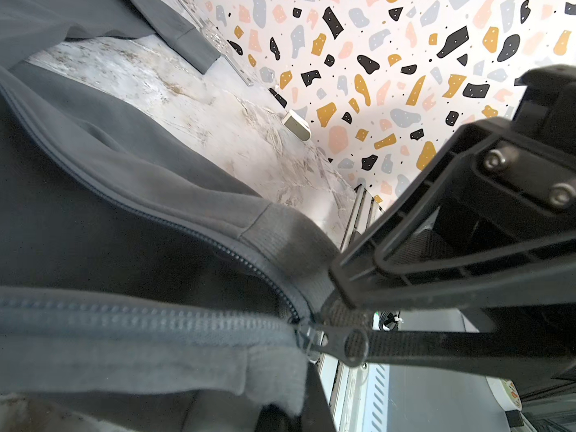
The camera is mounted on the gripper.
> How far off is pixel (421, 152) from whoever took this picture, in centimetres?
64.1 centimetres
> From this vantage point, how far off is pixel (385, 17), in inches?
22.3 inches
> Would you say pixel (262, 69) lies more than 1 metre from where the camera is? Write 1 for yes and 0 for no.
0
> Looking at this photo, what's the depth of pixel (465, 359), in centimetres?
8.7 centimetres
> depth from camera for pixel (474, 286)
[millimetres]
68 millimetres
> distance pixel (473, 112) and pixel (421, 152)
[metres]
0.120 metres
